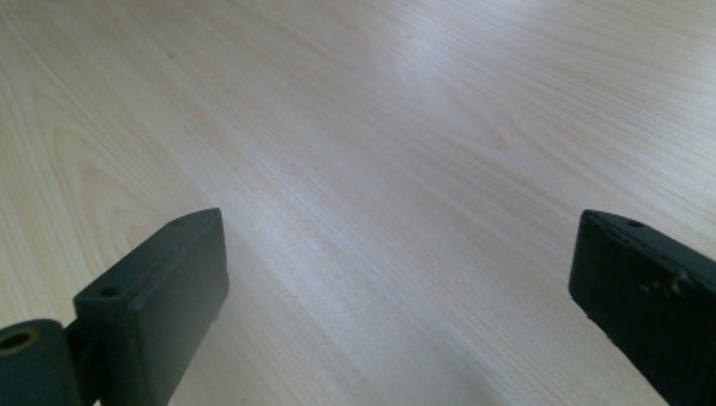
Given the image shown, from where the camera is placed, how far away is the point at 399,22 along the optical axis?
27.1cm

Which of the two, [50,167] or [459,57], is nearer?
[50,167]

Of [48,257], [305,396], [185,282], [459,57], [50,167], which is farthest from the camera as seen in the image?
[459,57]

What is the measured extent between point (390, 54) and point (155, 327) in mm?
225

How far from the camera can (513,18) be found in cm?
26.9

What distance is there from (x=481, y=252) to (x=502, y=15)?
0.640 feet

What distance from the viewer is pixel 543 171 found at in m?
0.189

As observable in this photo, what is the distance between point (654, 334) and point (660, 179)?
0.481ft

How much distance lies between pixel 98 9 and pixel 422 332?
334 millimetres

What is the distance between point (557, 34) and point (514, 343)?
0.704 ft

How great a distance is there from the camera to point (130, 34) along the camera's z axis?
27.3 cm

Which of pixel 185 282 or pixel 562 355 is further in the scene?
pixel 562 355

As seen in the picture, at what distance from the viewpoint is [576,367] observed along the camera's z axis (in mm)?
137

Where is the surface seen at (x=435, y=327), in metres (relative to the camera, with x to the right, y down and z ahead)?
(0.030, 0.048, 0.148)

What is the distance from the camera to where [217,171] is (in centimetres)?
19.7

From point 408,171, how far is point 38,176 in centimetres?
19.1

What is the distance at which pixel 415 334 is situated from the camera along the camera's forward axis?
147mm

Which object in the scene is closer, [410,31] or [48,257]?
[48,257]

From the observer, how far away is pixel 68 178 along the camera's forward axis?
0.652ft

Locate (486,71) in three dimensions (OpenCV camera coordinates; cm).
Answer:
(7.9, -8.1, 23.6)

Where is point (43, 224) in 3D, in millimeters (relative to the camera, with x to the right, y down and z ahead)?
(-149, 10, 183)

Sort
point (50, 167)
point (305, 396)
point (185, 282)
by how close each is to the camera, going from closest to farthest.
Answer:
point (185, 282), point (305, 396), point (50, 167)

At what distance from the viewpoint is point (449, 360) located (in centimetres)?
14.1
